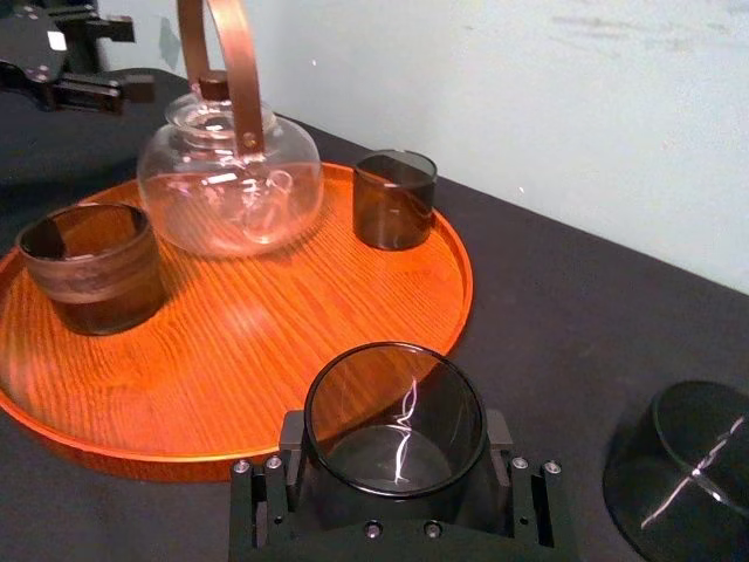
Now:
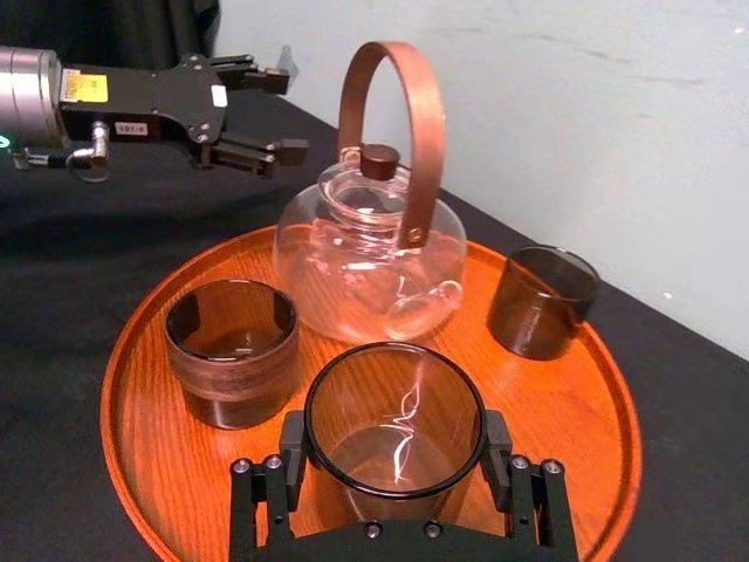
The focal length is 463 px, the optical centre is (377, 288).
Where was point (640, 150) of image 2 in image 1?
[475, 60]
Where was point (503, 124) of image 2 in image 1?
[364, 59]
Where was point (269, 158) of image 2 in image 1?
[114, 93]
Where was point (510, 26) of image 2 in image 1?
out of view
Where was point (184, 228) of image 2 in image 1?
[63, 190]
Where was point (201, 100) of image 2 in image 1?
[38, 45]
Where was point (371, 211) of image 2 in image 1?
[219, 129]
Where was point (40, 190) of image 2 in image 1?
out of view
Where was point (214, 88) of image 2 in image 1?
[51, 34]
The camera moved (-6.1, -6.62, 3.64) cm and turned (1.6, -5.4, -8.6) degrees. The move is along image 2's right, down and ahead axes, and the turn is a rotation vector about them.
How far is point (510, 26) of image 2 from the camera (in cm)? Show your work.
In image 1: out of view, so can't triangulate
Depth by eye ≈ 43.9 cm
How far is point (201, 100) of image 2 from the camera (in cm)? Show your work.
In image 1: (38, 45)
Lens distortion: small
Corrected for the turn = (38, 45) rotated by (-1.6, 5.4, 8.6) degrees = (140, 33)
Disparity in y = 33 - 100 = -67 px
Pixels from centre = 33 - 288 = -255 px
Depth = (focal length * move down - pixels from centre * move ahead) / disparity = (463 * (-6.62) - (-255) * 3.64) / (-67) = (-3065.06 - (-928.2)) / (-67) = -2136.86 / (-67) = 31.9 cm
